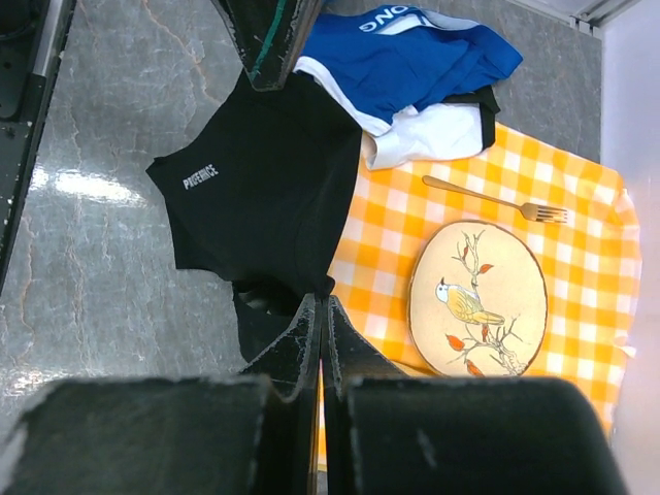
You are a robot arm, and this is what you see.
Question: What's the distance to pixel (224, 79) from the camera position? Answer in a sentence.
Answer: Measured from the camera, pixel (224, 79) is 43.7 centimetres away.

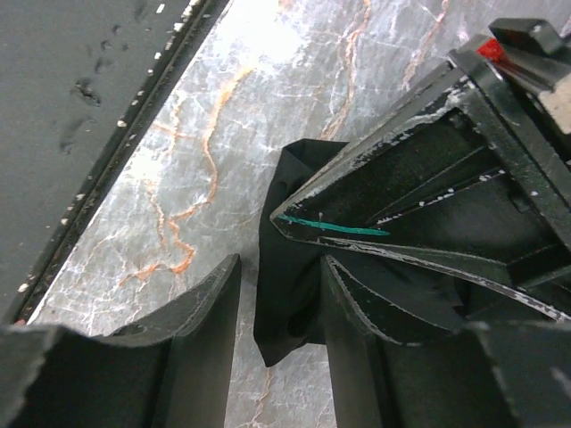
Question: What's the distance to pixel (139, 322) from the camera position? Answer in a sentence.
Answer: Measured from the camera, pixel (139, 322) is 8.0 centimetres away.

